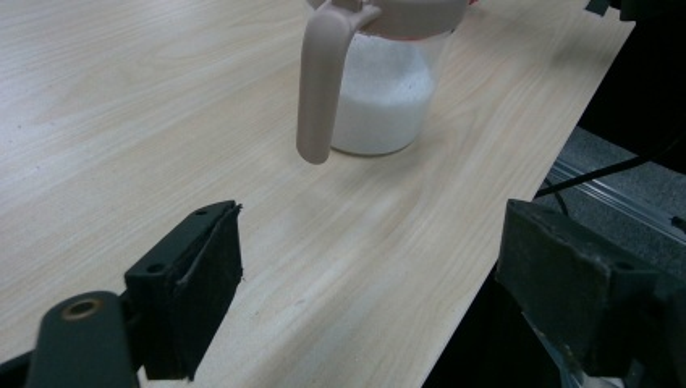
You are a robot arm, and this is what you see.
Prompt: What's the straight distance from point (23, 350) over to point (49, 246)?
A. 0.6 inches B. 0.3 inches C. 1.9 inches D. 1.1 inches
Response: C

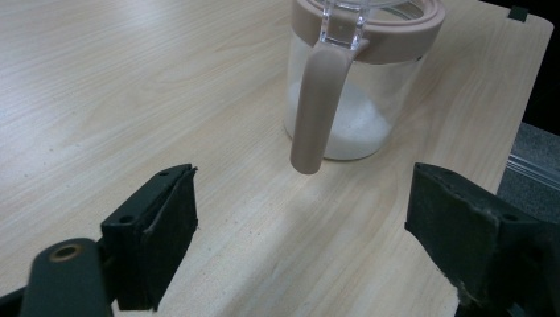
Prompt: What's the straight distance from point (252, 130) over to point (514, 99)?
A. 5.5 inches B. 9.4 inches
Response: B

